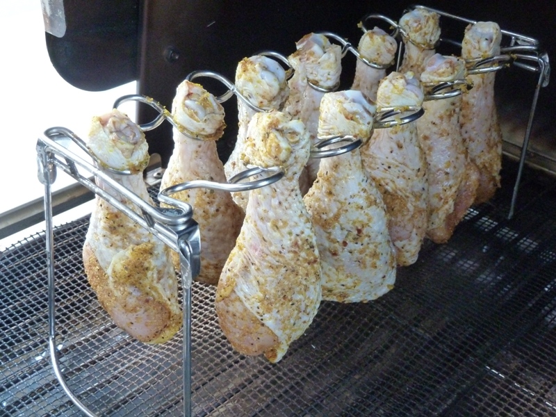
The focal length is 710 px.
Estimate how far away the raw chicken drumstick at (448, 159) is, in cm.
49.1
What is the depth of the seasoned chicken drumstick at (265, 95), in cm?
46.1
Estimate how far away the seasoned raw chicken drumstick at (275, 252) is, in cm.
39.4
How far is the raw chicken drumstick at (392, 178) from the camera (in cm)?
45.3
